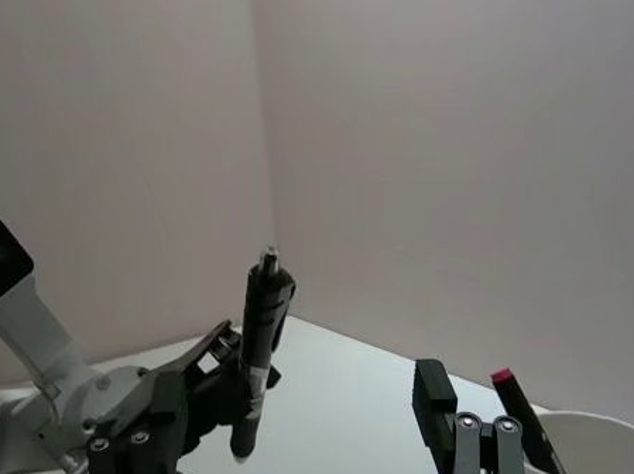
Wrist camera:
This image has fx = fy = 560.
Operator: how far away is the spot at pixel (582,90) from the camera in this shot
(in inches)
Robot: 20.4 in
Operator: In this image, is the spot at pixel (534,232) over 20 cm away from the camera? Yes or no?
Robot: yes
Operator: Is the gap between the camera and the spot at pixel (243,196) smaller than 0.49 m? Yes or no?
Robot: no
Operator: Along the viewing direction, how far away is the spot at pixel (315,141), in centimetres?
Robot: 84.9 cm
